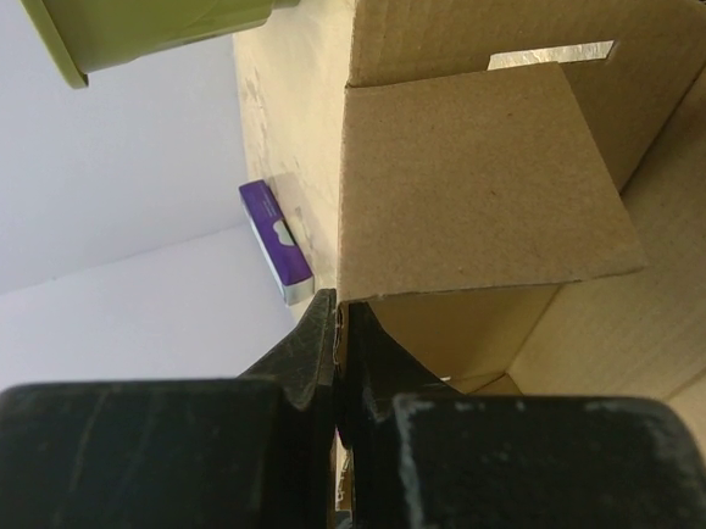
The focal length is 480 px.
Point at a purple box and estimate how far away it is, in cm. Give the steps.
Location: (284, 257)
Edge pixels: (261, 248), (291, 234)
Span in pixels = √((291 - 261)² + (248 - 234)²) = 33 px
True span ≈ 4.3 cm
Depth = focal length · true span / span in pixels = 480 · 4.3 / 33 = 62.5 cm
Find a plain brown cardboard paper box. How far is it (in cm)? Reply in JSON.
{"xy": [384, 170], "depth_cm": 10.3}
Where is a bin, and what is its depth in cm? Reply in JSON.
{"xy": [106, 5], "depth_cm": 26.7}
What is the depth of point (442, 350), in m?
0.22
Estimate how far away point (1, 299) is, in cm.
86.3
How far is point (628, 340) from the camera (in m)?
0.17
